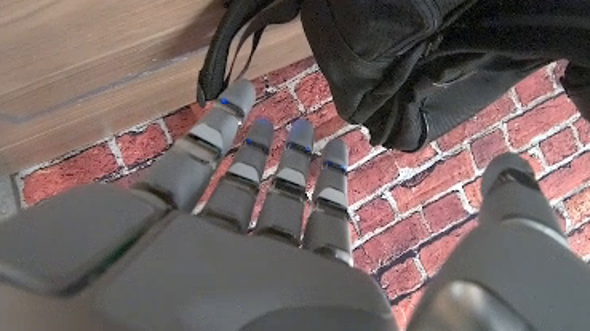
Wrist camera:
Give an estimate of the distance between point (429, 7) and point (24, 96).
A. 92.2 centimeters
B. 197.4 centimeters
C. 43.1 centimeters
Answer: C. 43.1 centimeters
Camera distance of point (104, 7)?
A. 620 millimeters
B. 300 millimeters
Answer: B. 300 millimeters
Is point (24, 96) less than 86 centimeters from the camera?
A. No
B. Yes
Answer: B. Yes
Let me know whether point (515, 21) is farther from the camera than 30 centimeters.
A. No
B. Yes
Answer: A. No
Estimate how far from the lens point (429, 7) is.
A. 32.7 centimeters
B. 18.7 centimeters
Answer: B. 18.7 centimeters
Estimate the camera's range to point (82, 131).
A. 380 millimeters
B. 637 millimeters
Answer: B. 637 millimeters
